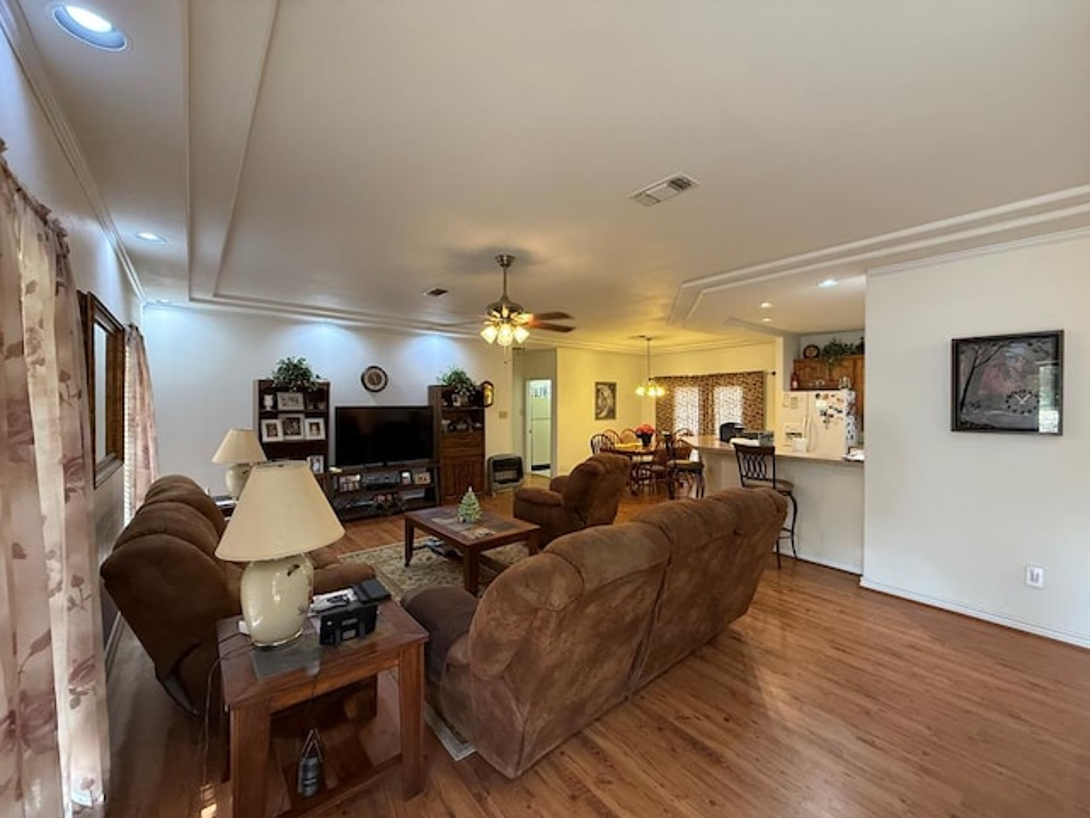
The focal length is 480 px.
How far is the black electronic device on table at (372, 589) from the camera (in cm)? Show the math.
Endpoints: (353, 591), (390, 591)
Actual span ≈ 16.0 cm
Apparent span = 390 - 353 = 37 px
Distance from the camera = focal length × actual span / apparent span = 480 × 16.0 / 37 = 207.6 cm
